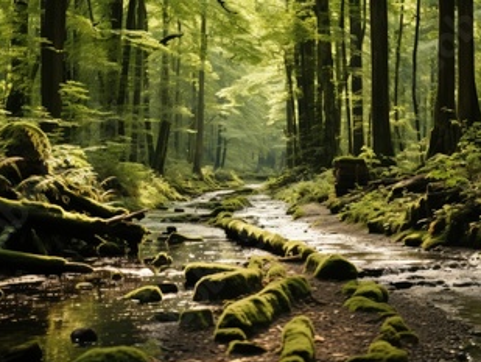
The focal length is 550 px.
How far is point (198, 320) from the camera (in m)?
6.172
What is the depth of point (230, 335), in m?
5.582
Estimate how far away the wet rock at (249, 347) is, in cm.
521.1
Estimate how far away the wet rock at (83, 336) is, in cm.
558.6
